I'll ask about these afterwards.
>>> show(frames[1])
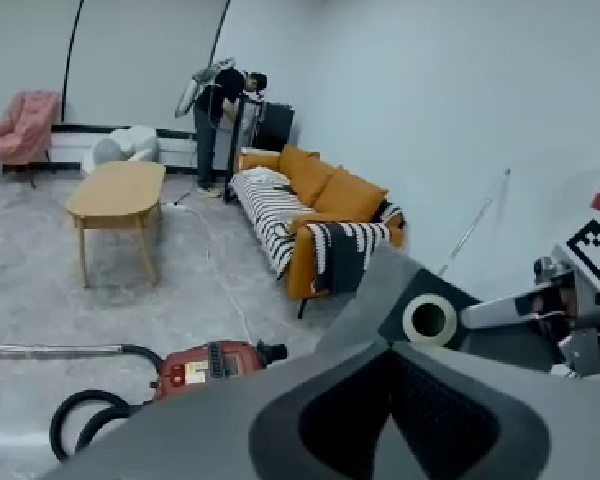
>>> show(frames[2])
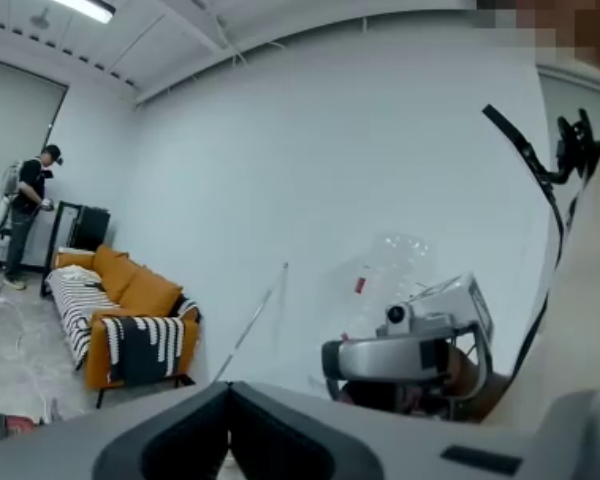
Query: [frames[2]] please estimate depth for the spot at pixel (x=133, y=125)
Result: approximately 2.77m
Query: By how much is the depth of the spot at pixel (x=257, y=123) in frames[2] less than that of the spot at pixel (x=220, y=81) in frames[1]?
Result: 0.64m
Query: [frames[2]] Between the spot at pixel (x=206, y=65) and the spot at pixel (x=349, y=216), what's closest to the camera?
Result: the spot at pixel (x=349, y=216)
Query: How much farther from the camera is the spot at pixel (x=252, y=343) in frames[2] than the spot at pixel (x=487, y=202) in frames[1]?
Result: 0.30m
